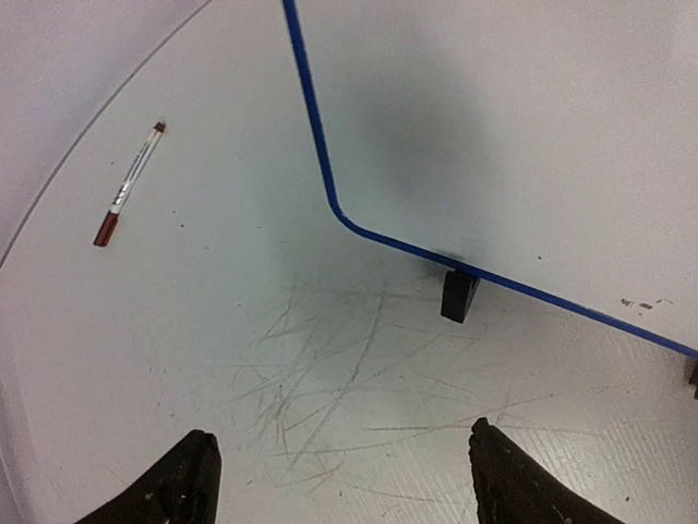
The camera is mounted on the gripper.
remaining TCP advance to the marker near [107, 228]	0.251 m
the whiteboard near [509, 141] from fingertips, gripper axes	right 0.058 m / up 0.073 m / forward 0.065 m
the marker left-right relation to gripper	left
